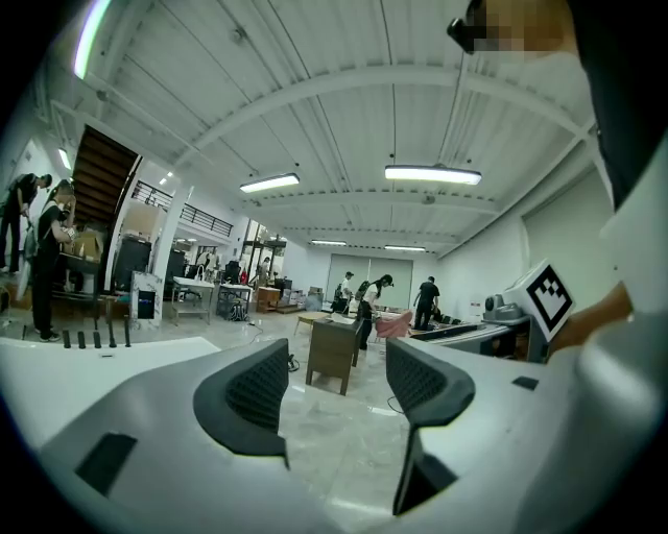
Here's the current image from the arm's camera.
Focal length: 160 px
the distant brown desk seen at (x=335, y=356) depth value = 5.0 ft
